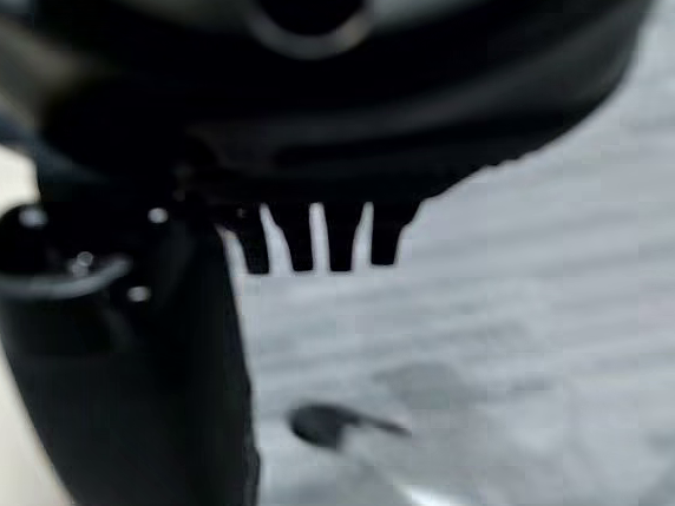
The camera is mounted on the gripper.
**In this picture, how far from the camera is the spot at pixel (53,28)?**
~0.046 meters

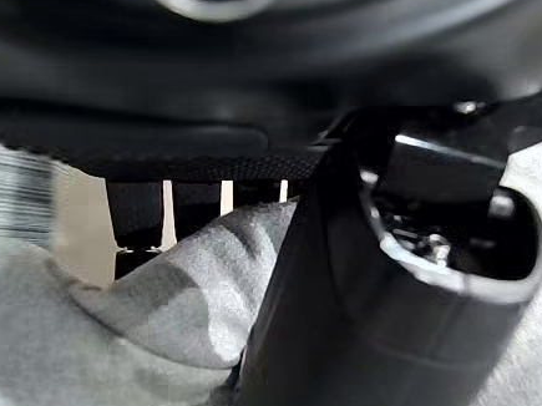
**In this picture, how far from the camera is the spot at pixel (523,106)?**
~0.069 meters

